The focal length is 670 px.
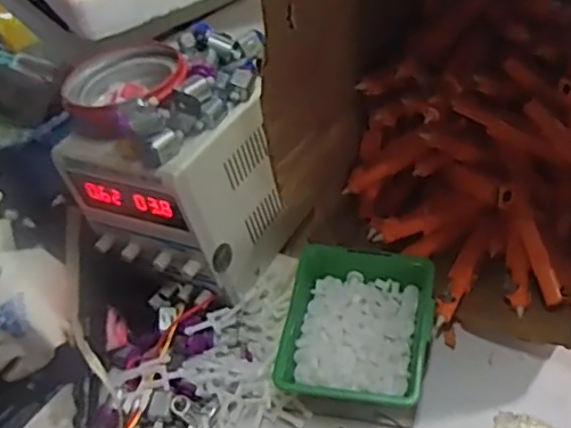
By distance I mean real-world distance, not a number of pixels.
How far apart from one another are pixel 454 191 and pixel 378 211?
0.237 ft

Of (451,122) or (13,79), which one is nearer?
(451,122)

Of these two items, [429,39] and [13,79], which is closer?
[429,39]

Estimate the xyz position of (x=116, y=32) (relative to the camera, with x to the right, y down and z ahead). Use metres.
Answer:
(-0.146, -0.160, 0.632)

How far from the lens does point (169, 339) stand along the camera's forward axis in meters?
0.55

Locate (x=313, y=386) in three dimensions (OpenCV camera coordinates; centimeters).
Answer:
(2.2, 12.9, 49.7)

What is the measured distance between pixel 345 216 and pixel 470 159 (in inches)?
4.92

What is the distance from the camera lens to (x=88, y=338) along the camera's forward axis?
0.54 metres

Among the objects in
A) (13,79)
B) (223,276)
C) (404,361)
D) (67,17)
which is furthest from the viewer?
(13,79)

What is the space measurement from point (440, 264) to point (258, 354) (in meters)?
0.17

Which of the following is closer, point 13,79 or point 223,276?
point 223,276

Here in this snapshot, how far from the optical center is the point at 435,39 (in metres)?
0.60

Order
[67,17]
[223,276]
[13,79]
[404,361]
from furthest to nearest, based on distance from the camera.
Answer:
[13,79]
[67,17]
[223,276]
[404,361]

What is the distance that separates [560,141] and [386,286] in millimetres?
202

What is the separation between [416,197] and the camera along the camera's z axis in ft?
2.05

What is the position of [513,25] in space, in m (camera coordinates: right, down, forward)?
(0.205, -0.170, 0.589)

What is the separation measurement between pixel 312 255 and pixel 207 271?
8.4 centimetres

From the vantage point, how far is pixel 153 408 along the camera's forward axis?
1.696 feet

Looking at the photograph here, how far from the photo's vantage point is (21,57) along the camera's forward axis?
879mm

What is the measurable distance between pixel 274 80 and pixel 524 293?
0.26 m

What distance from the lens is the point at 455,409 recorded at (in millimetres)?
497

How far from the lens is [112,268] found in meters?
0.59

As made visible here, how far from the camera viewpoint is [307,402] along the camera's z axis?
1.697ft
